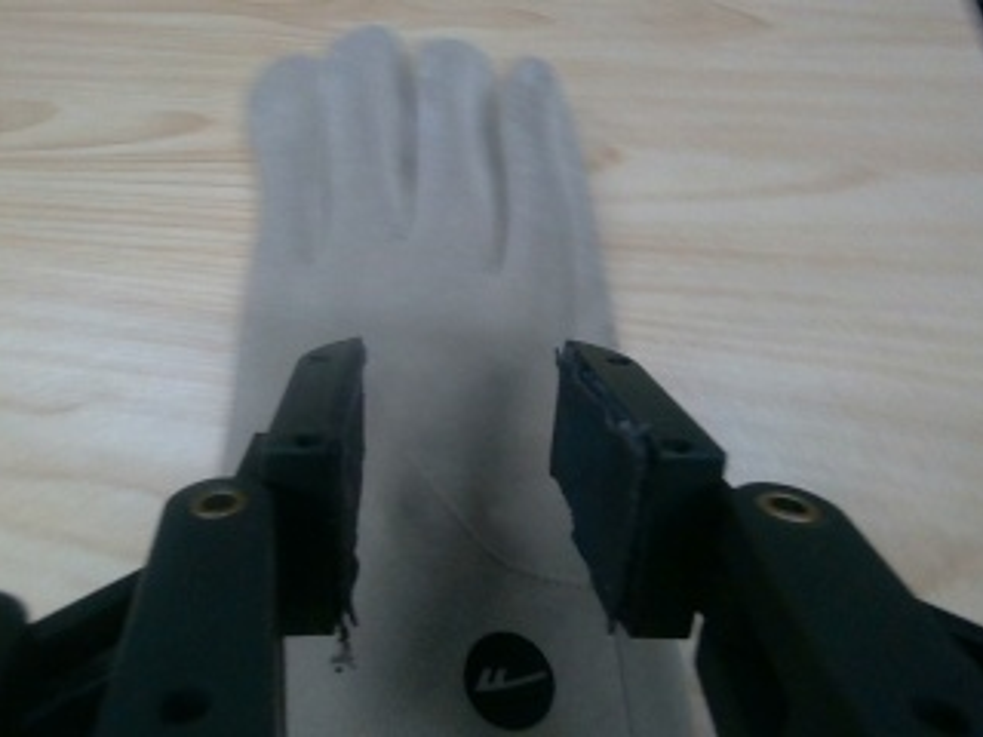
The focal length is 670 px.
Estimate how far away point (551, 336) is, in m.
0.144
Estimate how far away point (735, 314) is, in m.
0.156
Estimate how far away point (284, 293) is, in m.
0.164
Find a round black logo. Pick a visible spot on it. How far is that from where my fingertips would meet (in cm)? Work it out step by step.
Where the fingertips would meet: at (448, 406), depth ≈ 11.2 cm
Round black logo: at (508, 667), depth ≈ 9.8 cm
Ahead = object depth - fingertip depth = 9.8 - 11.2 = -1.4 cm
Right of the fingertips ≈ 0.8 cm
Down from the fingertips ≈ 3.7 cm
Distance = sqrt(ahead^2 + right^2 + down^2) = sqrt((-1.4)^2 + 0.8^2 + 3.7^2) = 4.0 cm
